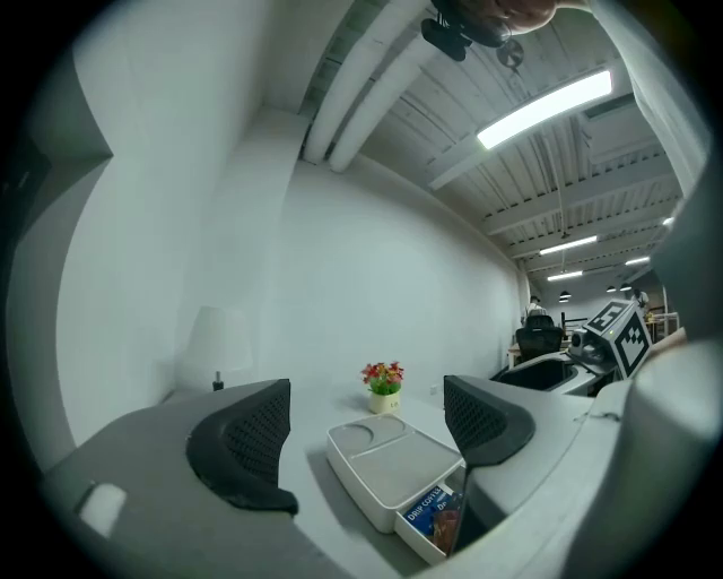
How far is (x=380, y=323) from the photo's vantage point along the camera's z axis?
1.323m

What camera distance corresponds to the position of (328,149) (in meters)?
1.230

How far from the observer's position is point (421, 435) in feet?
1.052

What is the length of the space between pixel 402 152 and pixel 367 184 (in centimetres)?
73.2

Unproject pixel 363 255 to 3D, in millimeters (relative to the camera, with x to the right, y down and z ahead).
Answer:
(-8, -284, 1327)

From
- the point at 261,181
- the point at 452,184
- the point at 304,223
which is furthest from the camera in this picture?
the point at 452,184

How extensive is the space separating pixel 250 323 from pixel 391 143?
211.3 centimetres

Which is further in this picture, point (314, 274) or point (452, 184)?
point (452, 184)

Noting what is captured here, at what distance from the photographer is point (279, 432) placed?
0.064 metres

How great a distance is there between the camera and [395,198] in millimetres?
1626

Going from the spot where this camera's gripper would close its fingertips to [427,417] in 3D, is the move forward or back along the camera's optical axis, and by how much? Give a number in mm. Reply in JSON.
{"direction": "forward", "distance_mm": 409}

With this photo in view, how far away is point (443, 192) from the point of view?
6.681 feet

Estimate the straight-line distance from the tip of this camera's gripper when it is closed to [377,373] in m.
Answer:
0.580

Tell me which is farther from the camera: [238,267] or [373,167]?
[373,167]

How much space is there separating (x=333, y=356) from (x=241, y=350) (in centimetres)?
75.1

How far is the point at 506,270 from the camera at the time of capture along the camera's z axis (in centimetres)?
323.9

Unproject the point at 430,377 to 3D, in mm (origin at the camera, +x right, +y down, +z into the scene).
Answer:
(673, 871, 1550)

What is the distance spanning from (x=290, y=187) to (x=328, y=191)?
0.297m

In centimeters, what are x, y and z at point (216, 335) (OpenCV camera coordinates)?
(-40.1, 12.0, 37.0)

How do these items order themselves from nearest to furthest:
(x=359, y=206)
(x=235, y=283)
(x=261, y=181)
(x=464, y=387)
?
(x=464, y=387) → (x=235, y=283) → (x=261, y=181) → (x=359, y=206)

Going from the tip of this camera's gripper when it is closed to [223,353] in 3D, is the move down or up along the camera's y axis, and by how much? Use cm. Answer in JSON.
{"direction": "down", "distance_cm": 11.4}

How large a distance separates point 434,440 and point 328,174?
1.705 m

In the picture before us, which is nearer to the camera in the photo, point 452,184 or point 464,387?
point 464,387

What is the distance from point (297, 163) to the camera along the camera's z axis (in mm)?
1135

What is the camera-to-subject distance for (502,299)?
284.1 centimetres

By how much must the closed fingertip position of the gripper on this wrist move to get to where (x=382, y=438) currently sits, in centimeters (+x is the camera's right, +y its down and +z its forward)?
(3.4, 28.4, 20.8)

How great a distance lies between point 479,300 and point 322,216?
2.404m
